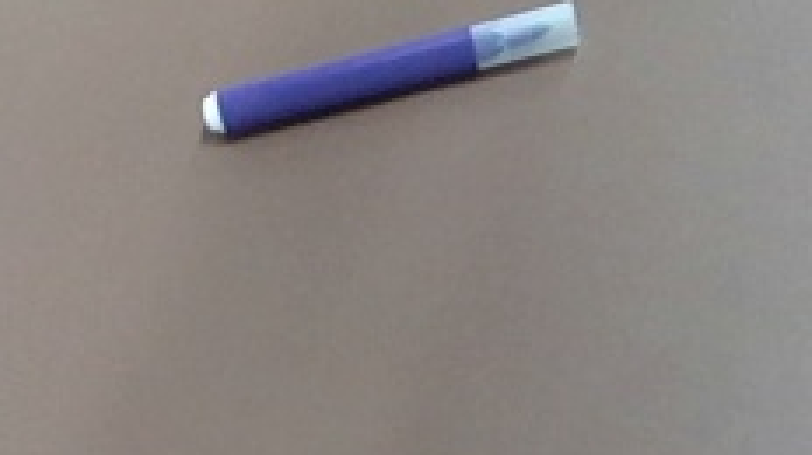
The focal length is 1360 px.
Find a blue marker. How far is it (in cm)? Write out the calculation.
Pixel: (467, 50)
Edge pixels: (203, 119), (576, 24)
Size in pixels = sqrt((576 - 203)**2 + (119 - 24)**2) = 385 px
Actual size ~ 13.3 cm
Depth = focal length * actual size / size in pixels = 1360 * 13.3 / 385 = 47.0 cm
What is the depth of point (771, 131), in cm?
42.6
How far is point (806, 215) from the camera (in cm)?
40.6
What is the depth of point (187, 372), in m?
0.43
